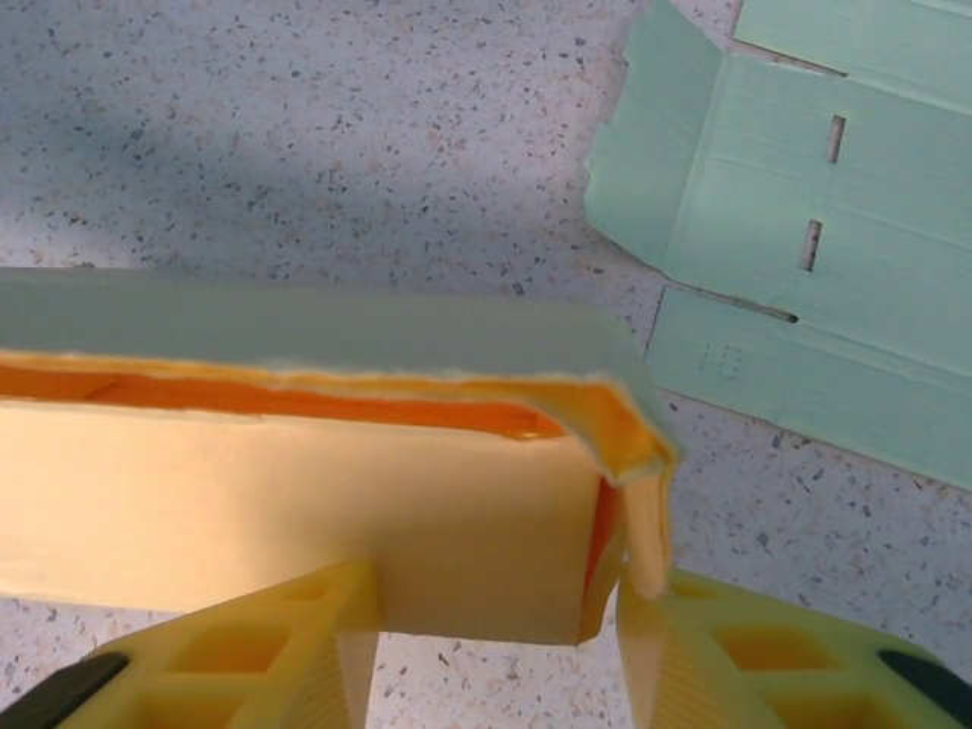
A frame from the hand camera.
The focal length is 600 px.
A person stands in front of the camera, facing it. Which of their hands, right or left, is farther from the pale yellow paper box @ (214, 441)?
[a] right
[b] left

[b]

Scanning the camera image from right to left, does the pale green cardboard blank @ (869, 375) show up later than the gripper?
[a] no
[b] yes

[a]

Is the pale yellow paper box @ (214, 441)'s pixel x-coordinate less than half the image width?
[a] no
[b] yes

[b]

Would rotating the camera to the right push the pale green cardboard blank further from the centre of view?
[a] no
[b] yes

[a]

